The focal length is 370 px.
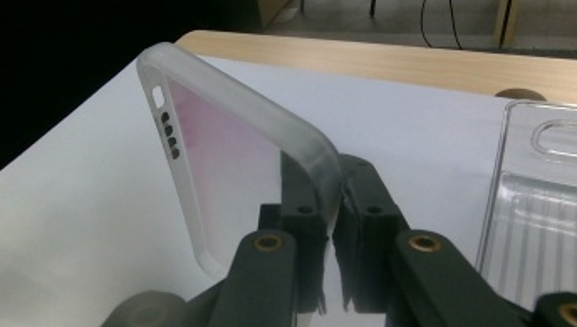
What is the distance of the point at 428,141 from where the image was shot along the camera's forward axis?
0.34m

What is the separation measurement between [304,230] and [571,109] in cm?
23.7

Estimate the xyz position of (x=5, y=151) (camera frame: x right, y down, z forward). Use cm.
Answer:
(-61.5, -2.6, 79.2)

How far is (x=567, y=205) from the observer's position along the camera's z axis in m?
0.26

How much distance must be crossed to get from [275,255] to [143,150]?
0.40m

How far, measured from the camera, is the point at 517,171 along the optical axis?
0.28m

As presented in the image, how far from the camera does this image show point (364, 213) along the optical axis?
0.07 meters

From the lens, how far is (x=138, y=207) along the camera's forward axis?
1.213 feet

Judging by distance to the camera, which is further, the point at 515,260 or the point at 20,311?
the point at 20,311

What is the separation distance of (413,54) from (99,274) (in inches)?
16.79

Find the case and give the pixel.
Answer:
(222,158)

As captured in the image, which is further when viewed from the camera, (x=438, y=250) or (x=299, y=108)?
(x=299, y=108)

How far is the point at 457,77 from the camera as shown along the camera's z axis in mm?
410

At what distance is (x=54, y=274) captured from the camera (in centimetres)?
33.9

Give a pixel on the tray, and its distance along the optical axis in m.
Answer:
[574, 188], 0.265 m

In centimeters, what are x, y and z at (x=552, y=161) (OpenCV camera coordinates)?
(19.0, -0.1, 25.9)

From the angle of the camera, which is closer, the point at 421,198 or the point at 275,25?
the point at 421,198

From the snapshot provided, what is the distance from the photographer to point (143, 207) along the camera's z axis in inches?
14.49

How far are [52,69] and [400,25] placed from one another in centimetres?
148.6
